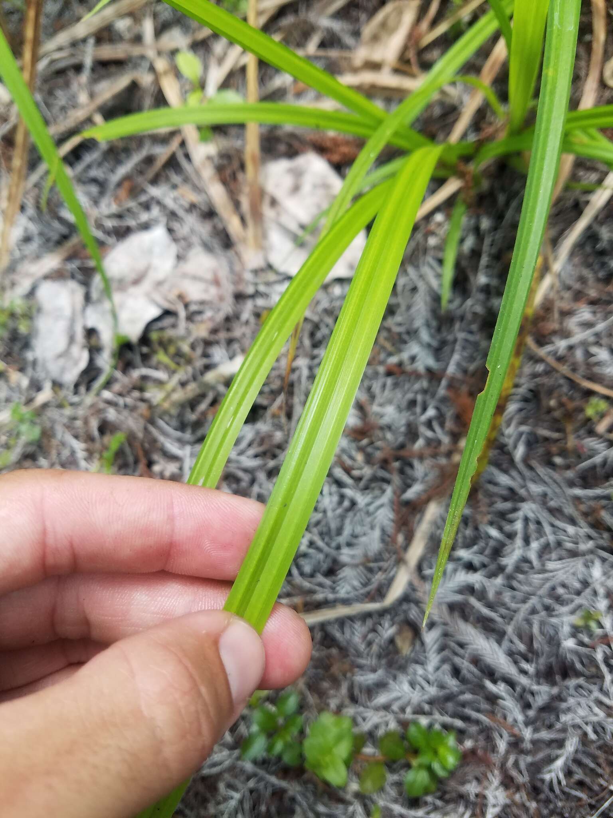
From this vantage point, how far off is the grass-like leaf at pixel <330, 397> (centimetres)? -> 12.9 centimetres.
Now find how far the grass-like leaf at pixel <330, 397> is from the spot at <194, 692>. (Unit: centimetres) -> 6.7 centimetres.
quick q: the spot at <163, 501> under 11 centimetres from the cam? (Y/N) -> N.
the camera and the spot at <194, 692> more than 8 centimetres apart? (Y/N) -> Y.
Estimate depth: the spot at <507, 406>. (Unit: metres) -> 0.187 metres.
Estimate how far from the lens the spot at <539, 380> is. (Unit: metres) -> 0.187 metres.
